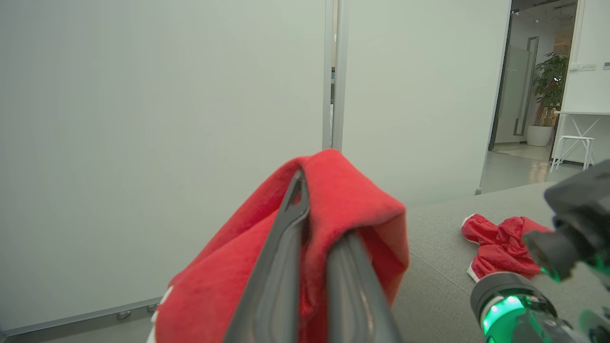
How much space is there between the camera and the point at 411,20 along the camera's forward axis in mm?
885

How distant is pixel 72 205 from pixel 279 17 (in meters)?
0.749

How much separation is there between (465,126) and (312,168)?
4.403ft

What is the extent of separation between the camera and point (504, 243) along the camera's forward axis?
1.435 feet

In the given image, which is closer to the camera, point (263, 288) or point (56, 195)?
point (263, 288)

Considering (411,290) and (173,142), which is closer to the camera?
(411,290)

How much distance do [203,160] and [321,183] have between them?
2.171ft

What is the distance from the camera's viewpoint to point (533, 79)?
388.7 cm

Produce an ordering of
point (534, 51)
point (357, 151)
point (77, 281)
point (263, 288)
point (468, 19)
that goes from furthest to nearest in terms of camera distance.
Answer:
point (534, 51) > point (468, 19) > point (357, 151) > point (77, 281) > point (263, 288)

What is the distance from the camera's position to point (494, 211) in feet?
2.163

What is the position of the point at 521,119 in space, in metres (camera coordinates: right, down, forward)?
(3.834, -0.771, 4.034)

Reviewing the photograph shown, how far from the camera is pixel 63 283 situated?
0.579 meters

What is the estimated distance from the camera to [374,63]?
0.852 meters

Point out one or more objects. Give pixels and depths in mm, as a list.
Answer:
- red cloth [352, 199]: 79 mm

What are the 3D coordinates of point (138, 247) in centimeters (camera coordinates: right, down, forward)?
(-47.6, 24.2, 64.5)

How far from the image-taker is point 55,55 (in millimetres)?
486

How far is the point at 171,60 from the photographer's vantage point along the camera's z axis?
0.587 metres

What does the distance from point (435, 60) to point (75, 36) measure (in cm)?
118.7
